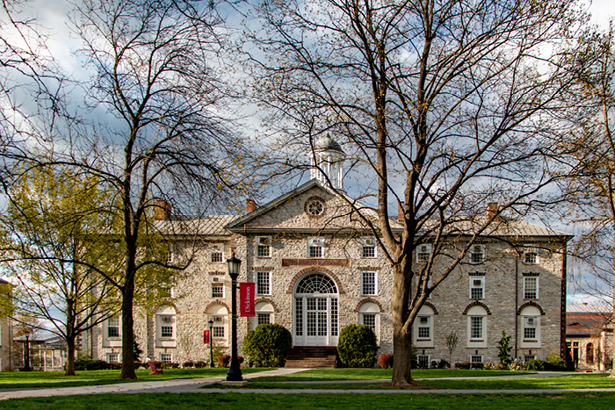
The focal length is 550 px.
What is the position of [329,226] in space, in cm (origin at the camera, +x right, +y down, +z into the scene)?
(123, 126, 3133)

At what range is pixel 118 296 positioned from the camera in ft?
84.5

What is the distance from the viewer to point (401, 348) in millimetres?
14977

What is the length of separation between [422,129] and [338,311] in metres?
19.0

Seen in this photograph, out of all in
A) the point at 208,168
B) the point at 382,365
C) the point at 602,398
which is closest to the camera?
the point at 602,398

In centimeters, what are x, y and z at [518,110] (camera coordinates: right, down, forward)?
(548, -246, 1420)

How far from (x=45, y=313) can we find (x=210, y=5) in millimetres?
20808

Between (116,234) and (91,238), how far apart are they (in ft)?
10.7

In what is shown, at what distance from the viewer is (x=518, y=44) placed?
46.0 feet

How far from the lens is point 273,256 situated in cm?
3238

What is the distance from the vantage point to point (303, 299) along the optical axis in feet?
106

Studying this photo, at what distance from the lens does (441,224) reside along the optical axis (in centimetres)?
1444

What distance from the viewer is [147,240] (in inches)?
735

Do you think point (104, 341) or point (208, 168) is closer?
point (208, 168)

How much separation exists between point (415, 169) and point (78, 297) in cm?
1552

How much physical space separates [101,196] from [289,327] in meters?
14.0

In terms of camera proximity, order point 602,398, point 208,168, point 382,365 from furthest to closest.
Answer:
point 382,365 > point 208,168 > point 602,398

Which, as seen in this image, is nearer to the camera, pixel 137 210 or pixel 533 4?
pixel 533 4

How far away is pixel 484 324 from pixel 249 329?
554 inches

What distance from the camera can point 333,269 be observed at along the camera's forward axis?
32.1m

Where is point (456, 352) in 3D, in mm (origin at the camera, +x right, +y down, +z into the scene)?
(8867, 8789, 32562)

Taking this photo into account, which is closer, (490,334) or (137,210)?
(137,210)

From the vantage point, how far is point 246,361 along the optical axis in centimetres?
3123
